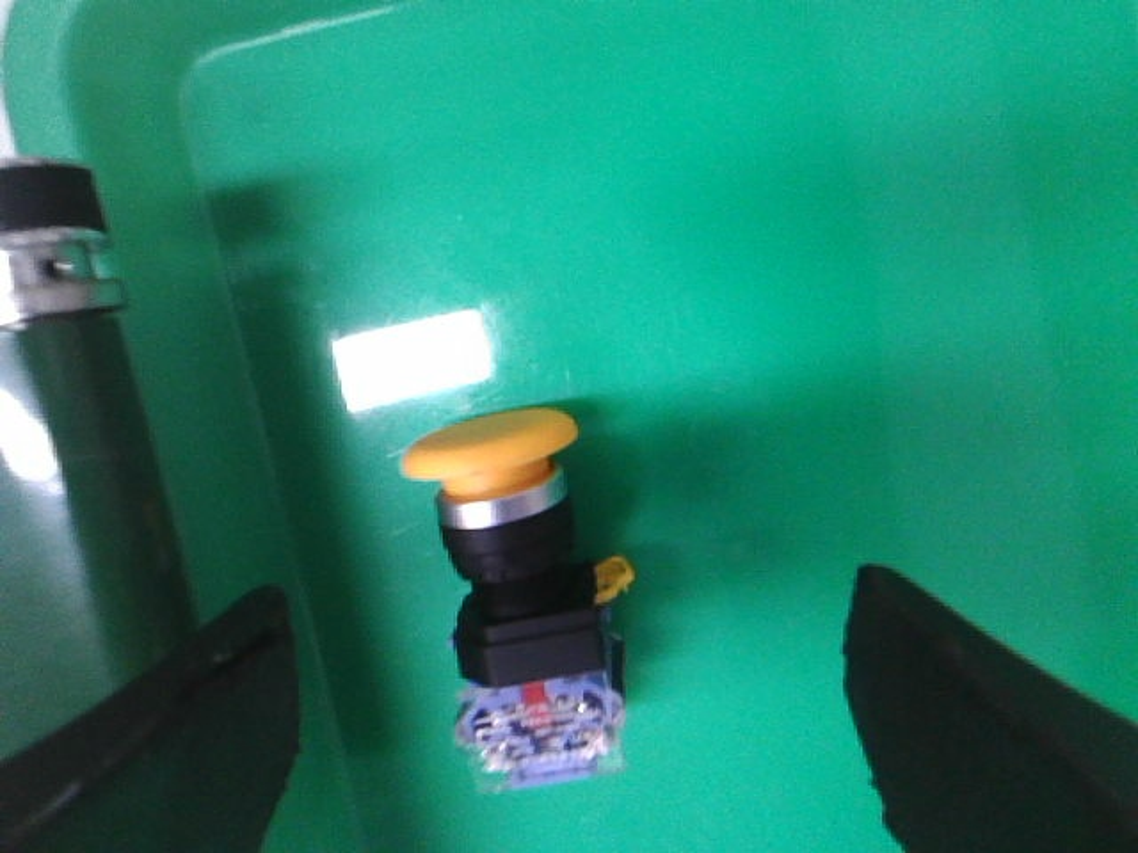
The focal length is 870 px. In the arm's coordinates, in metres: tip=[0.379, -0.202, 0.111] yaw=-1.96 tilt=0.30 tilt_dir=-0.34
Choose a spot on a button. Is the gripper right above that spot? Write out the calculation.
Button: pixel (512, 569)
Spot straight below the gripper: (587, 515)
Error right in the image ≈ -0.016 m
Error up in the image ≈ -0.006 m
Image right, in the arm's axes = (cos(yaw), sin(yaw)) = (cos(-1.96), sin(-1.96)) = (-0.379, -0.925)
Image up, in the arm's axes = (-sin(yaw), cos(yaw)) = (0.925, -0.379)
Move = error right × image right + error up × image up = -0.016 × (-0.379, -0.925) + (-0.006) × (0.925, -0.379) = (0.001, 0.017) m
New position = tip + move = (0.379, -0.202) + (0.001, 0.017) = (0.380, -0.185) m
Distance to move = √(0.001² + 0.017²) = 0.017 m
Lined up (within 0.02 m)? 0.017 < 0.02, so yes
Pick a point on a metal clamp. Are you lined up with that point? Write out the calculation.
Metal clamp: pixel (64, 281)
Spot straight below the gripper: (587, 515)
Error right in the image ≈ -0.085 m
Error up in the image ≈ 0.053 m
Image right, in the arm's axes = (cos(yaw), sin(yaw)) = (cos(-1.96), sin(-1.96)) = (-0.379, -0.925)
Image up, in the arm's axes = (-sin(yaw), cos(yaw)) = (0.925, -0.379)
Move = error right × image right + error up × image up = -0.085 × (-0.379, -0.925) + 0.053 × (0.925, -0.379) = (0.081, 0.059) m
New position = tip + move = (0.379, -0.202) + (0.081, 0.059) = (0.460, -0.143) m
Distance to move = √(0.081² + 0.059²) = 0.100 m
Lined up (within 0.02 m)? 0.100 ≥ 0.02, so no
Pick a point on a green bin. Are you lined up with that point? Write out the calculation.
Green bin: pixel (747, 267)
Spot straight below the gripper: (587, 515)
Error right in the image ≈ 0.038 m
Error up in the image ≈ 0.058 m
Image right, in the arm's axes = (cos(yaw), sin(yaw)) = (cos(-1.96), sin(-1.96)) = (-0.379, -0.925)
Image up, in the arm's axes = (-sin(yaw), cos(yaw)) = (0.925, -0.379)
Move = error right × image right + error up × image up = 0.038 × (-0.379, -0.925) + 0.058 × (0.925, -0.379) = (0.039, -0.057) m
New position = tip + move = (0.379, -0.202) + (0.039, -0.057) = (0.418, -0.259) m
Distance to move = √(0.039² + (-0.057)²) = 0.069 m
Lined up (within 0.02 m)? 0.069 ≥ 0.02, so no
